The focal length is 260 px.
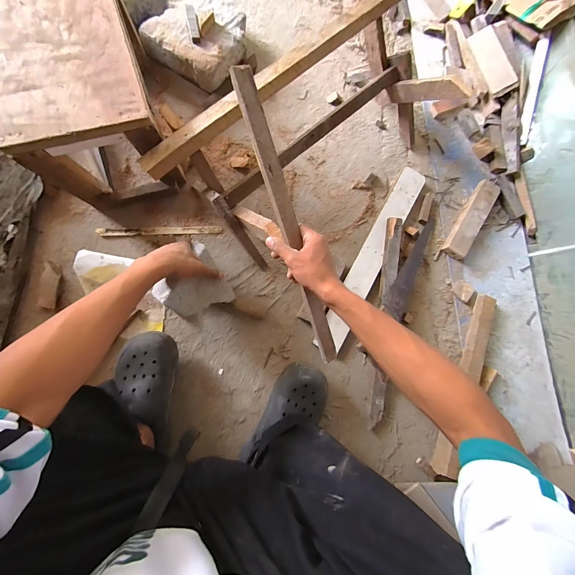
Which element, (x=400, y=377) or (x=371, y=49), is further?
(x=371, y=49)

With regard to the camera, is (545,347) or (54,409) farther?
(545,347)

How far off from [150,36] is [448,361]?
0.877 meters

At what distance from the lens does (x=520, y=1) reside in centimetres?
66.4

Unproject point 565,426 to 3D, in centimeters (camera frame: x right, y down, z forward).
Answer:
(70.4, 35.2, 66.2)

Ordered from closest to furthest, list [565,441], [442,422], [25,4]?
[442,422], [25,4], [565,441]

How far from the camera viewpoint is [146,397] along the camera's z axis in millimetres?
491

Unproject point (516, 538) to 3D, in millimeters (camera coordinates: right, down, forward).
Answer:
(162, 178, 185)

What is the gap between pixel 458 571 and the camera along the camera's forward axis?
0.185 m

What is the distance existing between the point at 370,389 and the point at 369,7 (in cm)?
79.4

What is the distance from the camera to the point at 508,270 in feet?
2.256

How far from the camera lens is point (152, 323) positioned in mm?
584

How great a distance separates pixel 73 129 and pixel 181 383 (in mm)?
500

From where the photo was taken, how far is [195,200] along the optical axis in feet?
2.076

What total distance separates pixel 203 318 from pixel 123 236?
0.265 metres

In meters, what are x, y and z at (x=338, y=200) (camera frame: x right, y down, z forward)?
(0.130, -0.221, 0.664)

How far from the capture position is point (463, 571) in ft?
0.605

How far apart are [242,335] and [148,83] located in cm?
64.3

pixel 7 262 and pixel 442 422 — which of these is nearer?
pixel 442 422

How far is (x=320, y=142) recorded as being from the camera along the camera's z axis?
673 mm

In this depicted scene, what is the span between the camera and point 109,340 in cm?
31.9

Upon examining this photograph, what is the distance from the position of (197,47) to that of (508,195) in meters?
0.842

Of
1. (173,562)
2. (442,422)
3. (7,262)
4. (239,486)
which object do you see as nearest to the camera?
(173,562)
